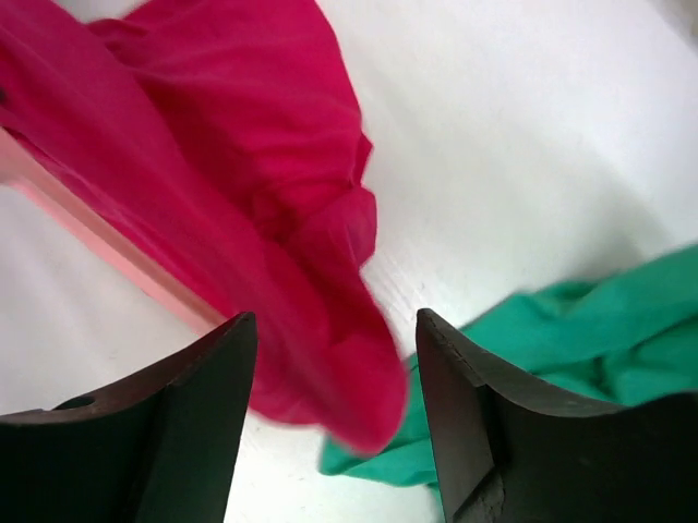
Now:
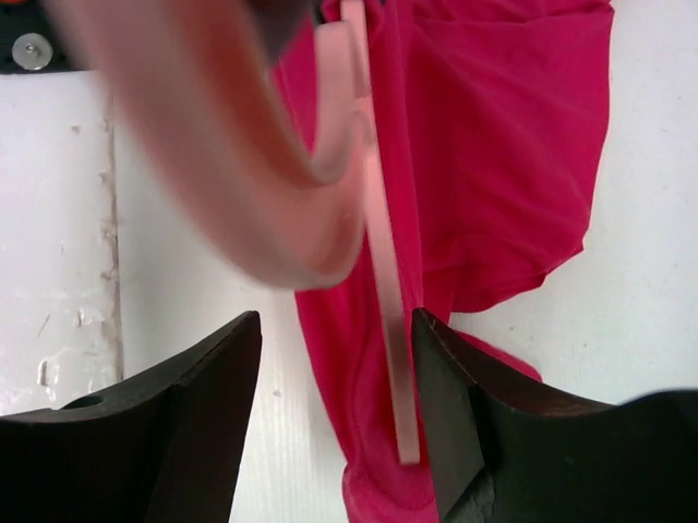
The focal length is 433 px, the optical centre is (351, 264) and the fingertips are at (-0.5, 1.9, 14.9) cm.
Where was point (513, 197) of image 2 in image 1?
[283, 139]
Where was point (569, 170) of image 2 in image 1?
[320, 89]
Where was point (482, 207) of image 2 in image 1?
[258, 164]
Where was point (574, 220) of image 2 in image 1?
[346, 127]
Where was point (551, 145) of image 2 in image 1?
[291, 78]
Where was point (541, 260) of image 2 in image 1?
[339, 175]
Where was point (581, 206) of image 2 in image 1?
[346, 112]
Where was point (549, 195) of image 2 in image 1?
[313, 120]
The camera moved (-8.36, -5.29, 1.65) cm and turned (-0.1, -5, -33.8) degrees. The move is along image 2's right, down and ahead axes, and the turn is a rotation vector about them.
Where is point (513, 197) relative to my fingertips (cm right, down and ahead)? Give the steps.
Match in image 1: (283, 139)
Lens distortion: small
Corrected for the turn = (283, 139) rotated by (0.1, 5, 33.8) degrees = (400, 133)
Disparity in x = 400 − 513 = -113 px
Pixels from centre = 400 − 351 = 49 px
Depth = (focal length × move right − pixels from centre × move ahead) ÷ disparity = (433 × (-8.36) − 49 × 1.65) ÷ (-113) = (-3619.88 − 80.85) ÷ (-113) = -3700.73 ÷ (-113) = 32.7 cm
Right of the camera = (x − centre x) × depth ÷ focal length = (513 − 351) × 32.7 ÷ 433 = 12.2 cm
Down from the camera = (y − centre y) × depth ÷ focal length = (197 − 264) × 32.7 ÷ 433 = -5.1 cm
Offset = (right, down, depth) − fingertips = (12.2, -5.1, 32.7) − (-0.5, 1.9, 14.9) = (12.7, -7.0, 17.8) cm
Between the fingers? no
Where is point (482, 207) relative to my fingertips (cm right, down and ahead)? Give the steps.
Match in image 1: (258, 164)
Lens distortion: small
Corrected for the turn = (258, 164) rotated by (0.1, 5, 33.8) degrees = (365, 140)
Disparity in x = 365 − 482 = -117 px
Pixels from centre = 365 − 351 = 14 px
Depth = (focal length × move right − pixels from centre × move ahead) ÷ disparity = (433 × (-8.36) − 14 × 1.65) ÷ (-117) = (-3619.88 − 23.1) ÷ (-117) = -3642.98 ÷ (-117) = 31.1 cm
Right of the camera = (x − centre x) × depth ÷ focal length = (482 − 351) × 31.1 ÷ 433 = 9.4 cm
Down from the camera = (y − centre y) × depth ÷ focal length = (207 − 264) × 31.1 ÷ 433 = -4.1 cm
Offset = (right, down, depth) − fingertips = (9.4, -4.1, 31.1) − (-0.5, 1.9, 14.9) = (9.9, -6.0, 16.2) cm
Between the fingers? no
